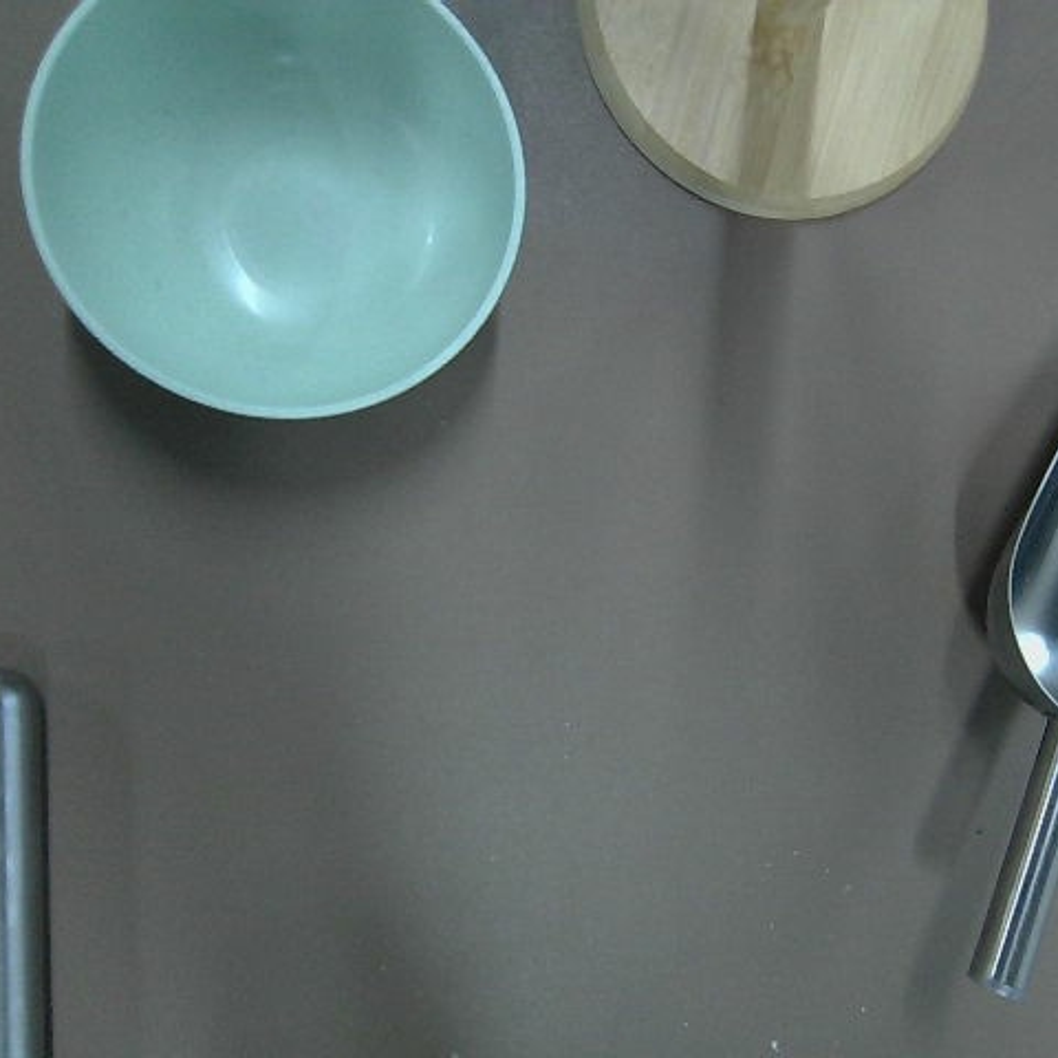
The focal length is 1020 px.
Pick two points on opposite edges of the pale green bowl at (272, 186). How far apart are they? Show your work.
Actual span ≈ 13.2 cm
Opposite edges: (27, 209), (523, 209)
Apparent span = 523 - 27 = 496 px
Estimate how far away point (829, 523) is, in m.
0.380
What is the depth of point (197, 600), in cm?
34.0
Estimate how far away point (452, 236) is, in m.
0.325
